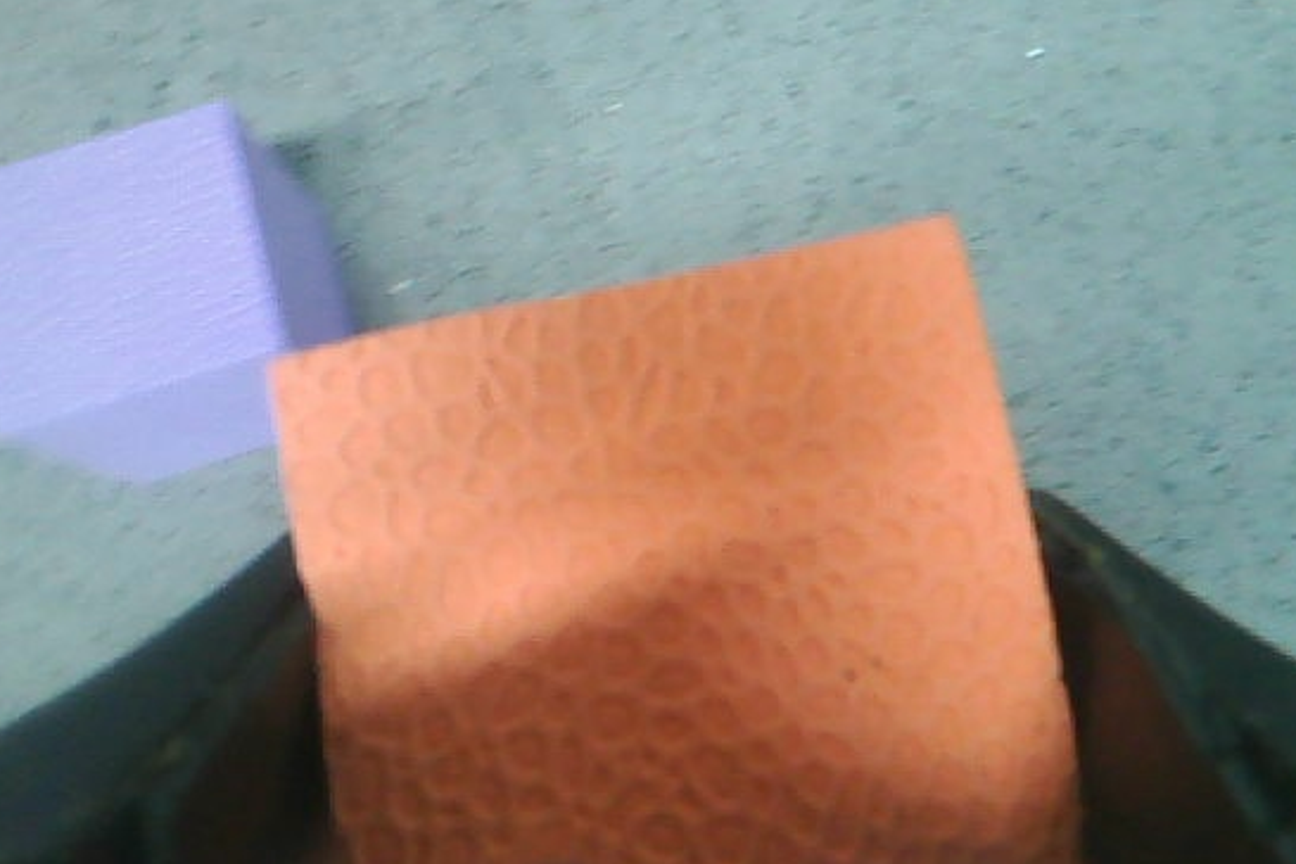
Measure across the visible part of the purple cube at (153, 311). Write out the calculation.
Physical size ≈ 7.8 cm
Edges: (101, 139), (200, 464)
Size in pixels = sqrt((200 - 101)^2 + (464 - 139)^2) = 340 px
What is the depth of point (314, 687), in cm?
9.0
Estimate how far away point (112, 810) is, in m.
0.065
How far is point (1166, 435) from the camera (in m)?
0.278
